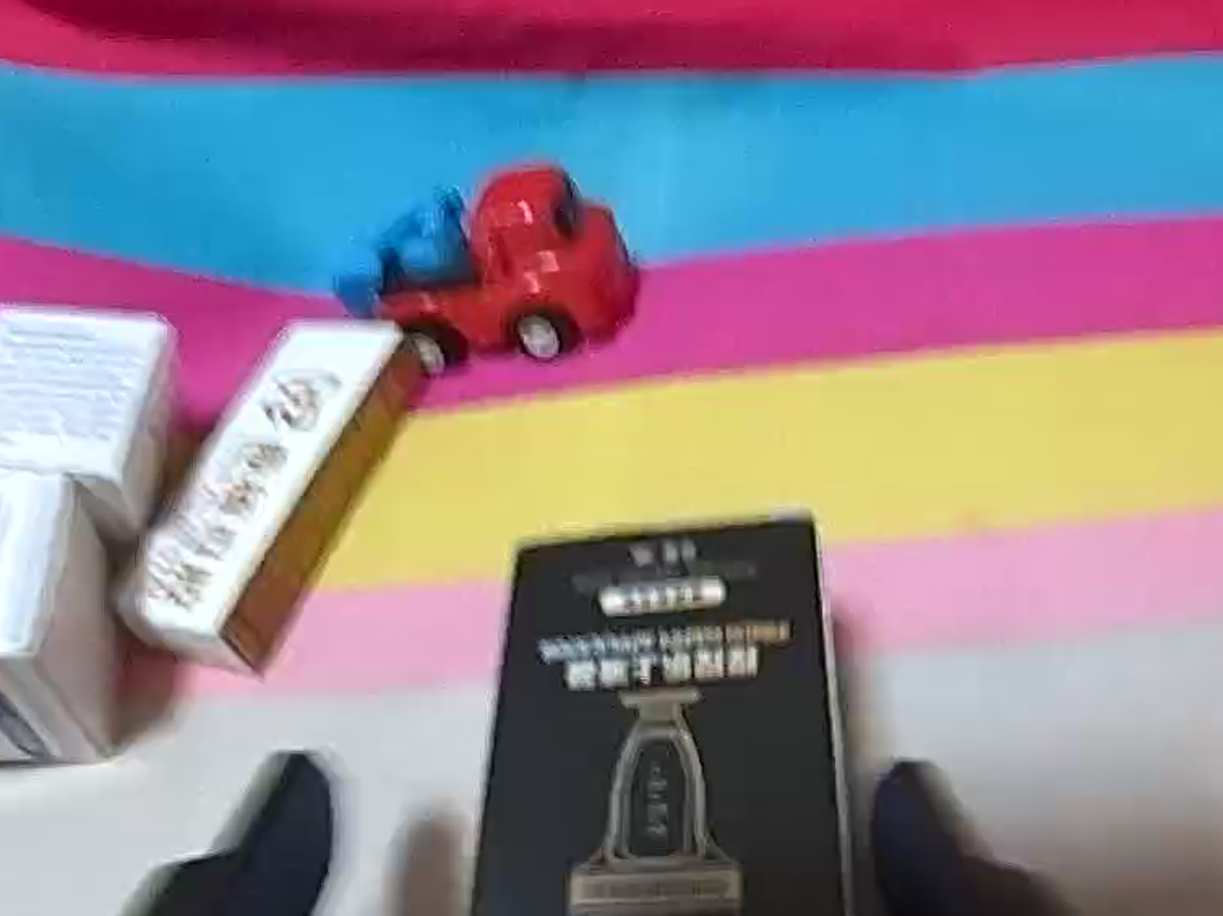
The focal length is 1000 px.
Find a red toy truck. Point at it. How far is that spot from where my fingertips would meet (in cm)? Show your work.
Where the fingertips would meet: pixel (597, 787), depth ≈ 13.1 cm
Red toy truck: pixel (516, 266), depth ≈ 18.6 cm
Forward = object depth − fingertip depth = 18.6 − 13.1 = 5.5 cm
Right of the fingertips ≈ -1.6 cm
Down from the fingertips ≈ -8.4 cm
Straight-line distance = √(forward² + right² + down²) = √(5.5² + (-1.6)² + (-8.4)²) = 10.2 cm
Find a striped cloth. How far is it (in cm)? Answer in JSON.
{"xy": [1076, 145], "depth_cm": 20.0}
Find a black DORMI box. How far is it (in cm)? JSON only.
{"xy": [660, 843], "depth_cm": 10.3}
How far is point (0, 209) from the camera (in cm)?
19.6
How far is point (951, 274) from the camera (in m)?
0.19
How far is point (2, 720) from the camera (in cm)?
14.8
